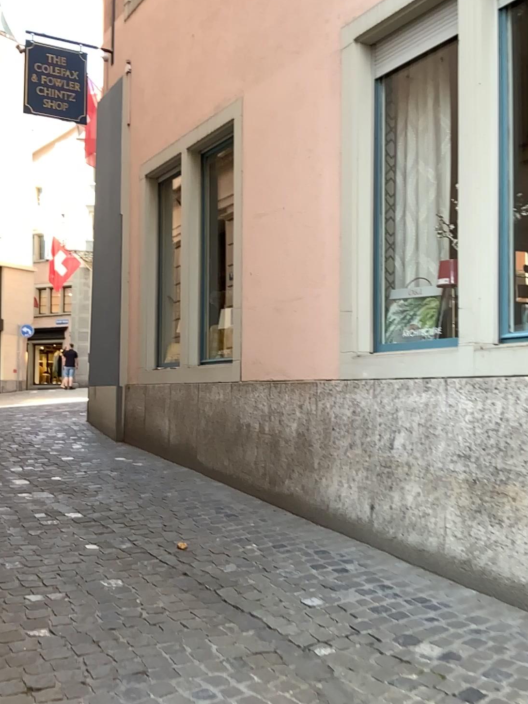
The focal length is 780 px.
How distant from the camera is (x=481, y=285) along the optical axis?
4041mm

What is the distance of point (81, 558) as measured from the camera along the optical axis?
410cm

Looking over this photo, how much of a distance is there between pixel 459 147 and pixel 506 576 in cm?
222

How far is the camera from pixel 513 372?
3.78m

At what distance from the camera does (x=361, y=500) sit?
4.68 metres

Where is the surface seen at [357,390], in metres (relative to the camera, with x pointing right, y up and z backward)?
(0.57, -0.24, -4.72)

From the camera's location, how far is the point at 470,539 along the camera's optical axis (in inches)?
154

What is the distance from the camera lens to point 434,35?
439 cm

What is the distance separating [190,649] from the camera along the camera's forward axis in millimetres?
3038

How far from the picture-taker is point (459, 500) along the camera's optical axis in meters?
4.00

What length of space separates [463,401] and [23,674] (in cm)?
246

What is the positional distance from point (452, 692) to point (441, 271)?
2.39m

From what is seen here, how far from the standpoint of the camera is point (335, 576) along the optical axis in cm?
404

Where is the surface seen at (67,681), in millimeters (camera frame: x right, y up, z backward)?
(-683, -1145, -2686)

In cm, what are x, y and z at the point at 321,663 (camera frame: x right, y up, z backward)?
(22, -121, -299)
